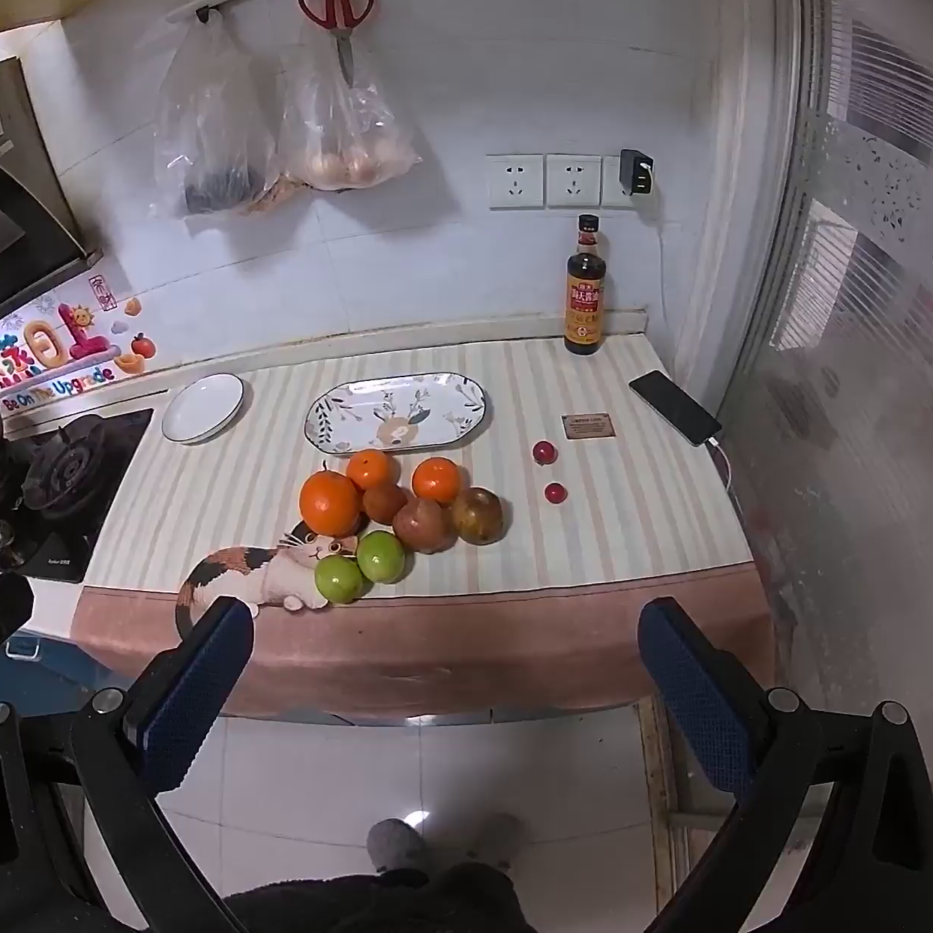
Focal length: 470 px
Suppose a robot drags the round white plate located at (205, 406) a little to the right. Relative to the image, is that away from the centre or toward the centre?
toward the centre
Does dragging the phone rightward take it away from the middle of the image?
yes
